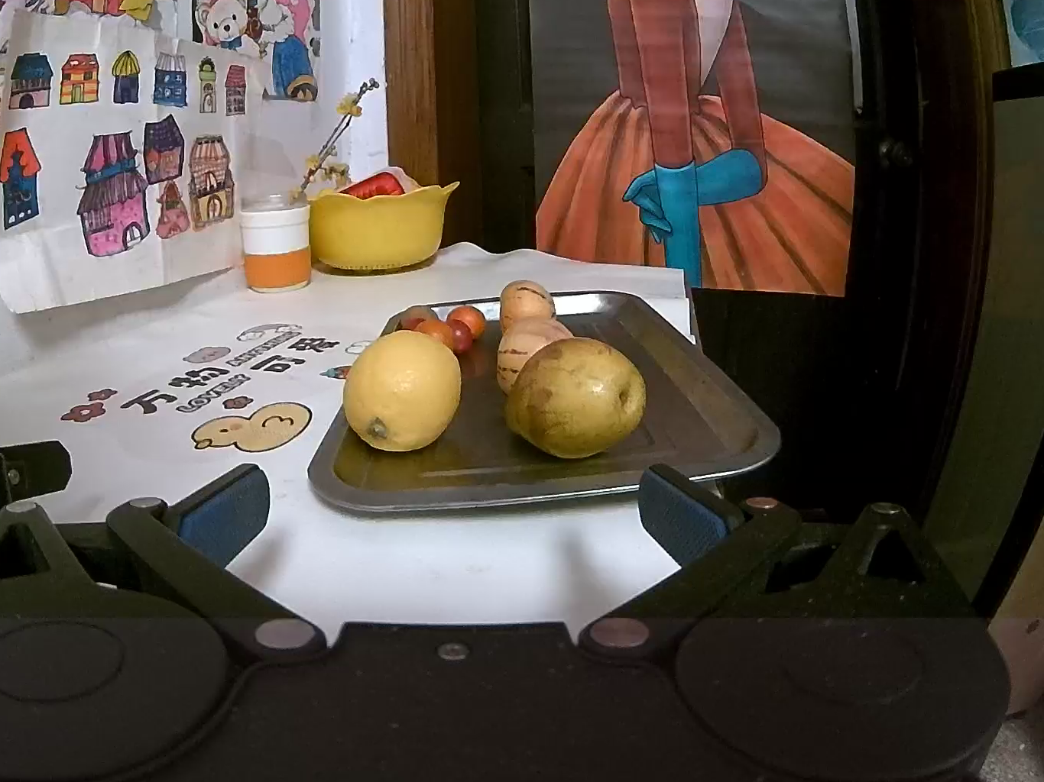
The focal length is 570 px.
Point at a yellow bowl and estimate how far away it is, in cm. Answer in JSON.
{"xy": [385, 231], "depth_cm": 65.1}
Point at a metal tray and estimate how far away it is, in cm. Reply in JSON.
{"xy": [699, 427], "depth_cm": 25.5}
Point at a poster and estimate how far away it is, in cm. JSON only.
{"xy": [695, 79], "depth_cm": 84.5}
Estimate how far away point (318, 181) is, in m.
0.66
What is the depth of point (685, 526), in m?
0.10
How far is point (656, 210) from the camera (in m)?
0.93
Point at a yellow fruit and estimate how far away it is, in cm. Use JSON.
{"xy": [402, 386], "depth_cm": 24.8}
